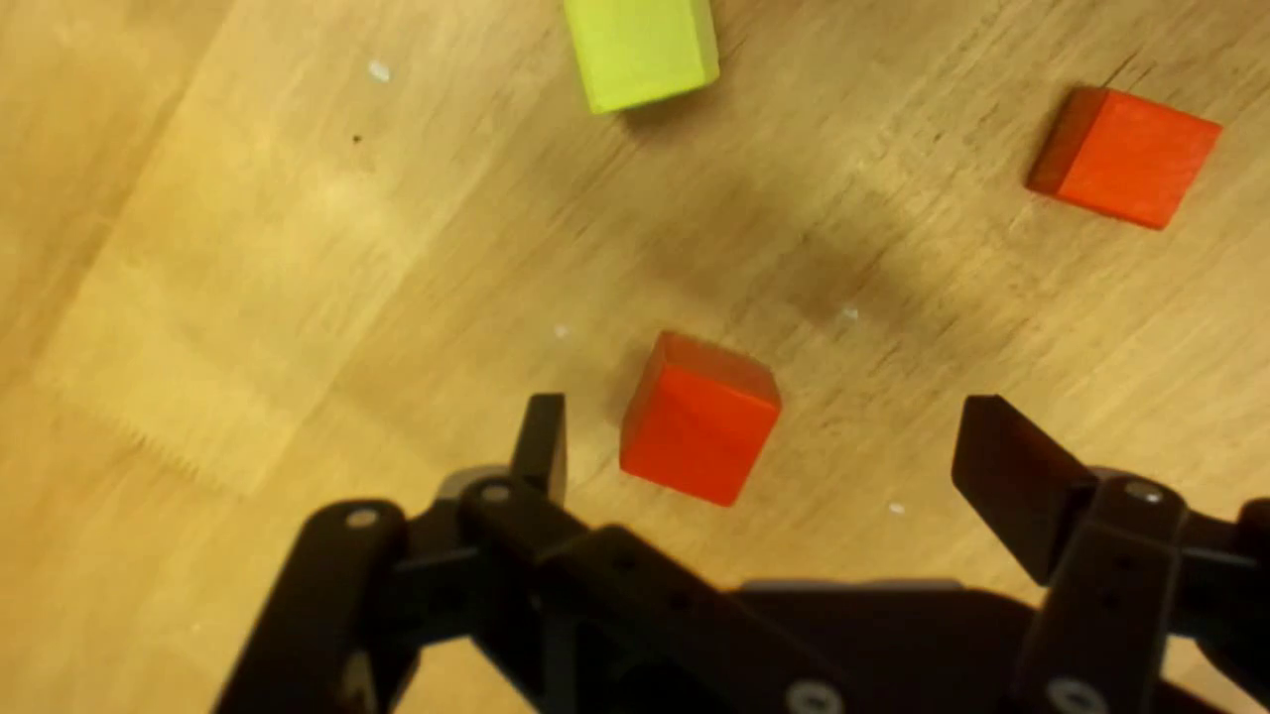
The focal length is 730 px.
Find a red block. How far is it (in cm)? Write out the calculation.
Pixel: (702, 410)
Edges: (675, 488), (726, 350)
Apparent size = sqrt((726 - 675)^2 + (488 - 350)^2) = 147 px
Physical size: about 4.4 cm
Distance from the camera = focal length * physical size / apparent size = 730 * 4.4 / 147 = 21.9 cm
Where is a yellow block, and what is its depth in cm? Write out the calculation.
Pixel: (646, 46)
Edges: (577, 58), (712, 29)
Apparent size = sqrt((712 - 577)^2 + (58 - 29)^2) = 138 px
Physical size: about 3.2 cm
Distance from the camera = focal length * physical size / apparent size = 730 * 3.2 / 138 = 16.9 cm
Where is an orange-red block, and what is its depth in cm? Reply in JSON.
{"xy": [1126, 150], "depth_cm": 18.5}
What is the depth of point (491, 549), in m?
0.105
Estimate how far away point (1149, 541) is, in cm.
9.6
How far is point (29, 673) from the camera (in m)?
0.286
